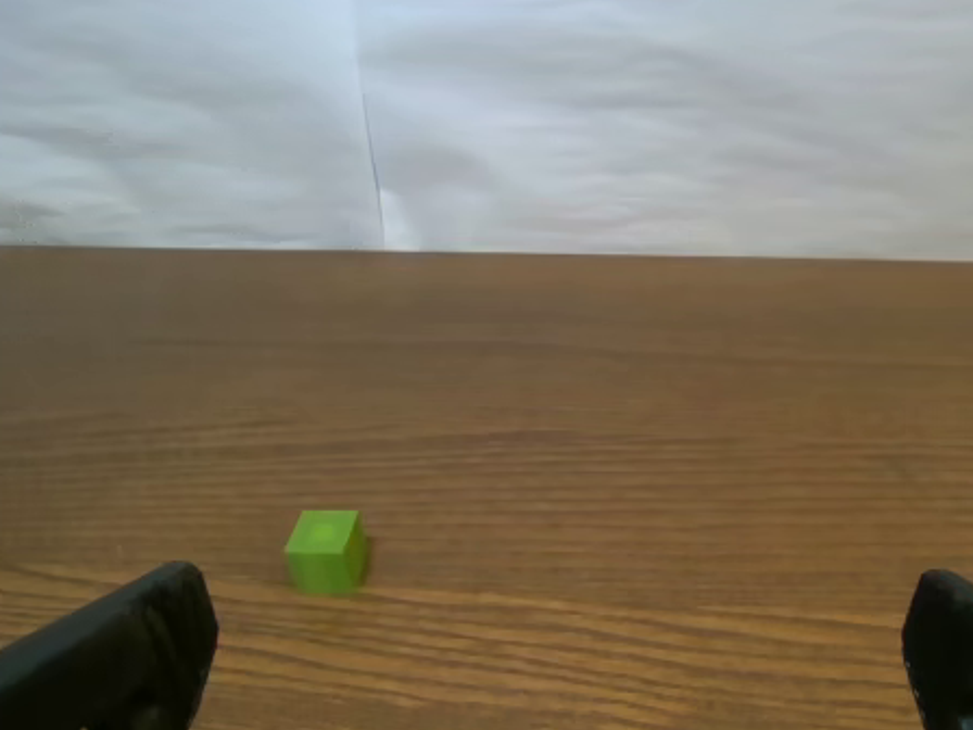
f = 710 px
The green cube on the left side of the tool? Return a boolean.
true

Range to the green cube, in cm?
30.5

